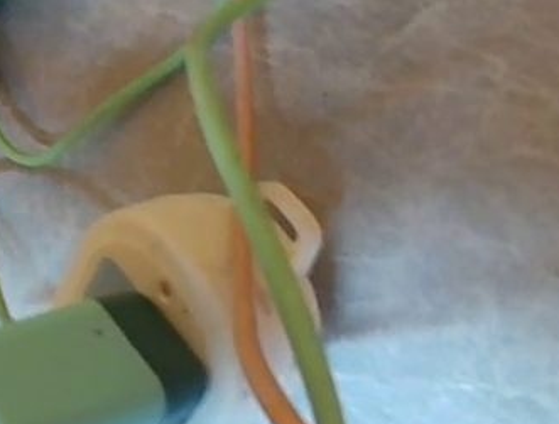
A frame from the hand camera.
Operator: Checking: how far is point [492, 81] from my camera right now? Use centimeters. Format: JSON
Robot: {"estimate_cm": 12.9}
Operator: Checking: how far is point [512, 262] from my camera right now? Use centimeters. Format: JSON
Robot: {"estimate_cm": 13.0}
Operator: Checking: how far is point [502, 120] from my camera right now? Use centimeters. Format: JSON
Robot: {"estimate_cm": 12.8}
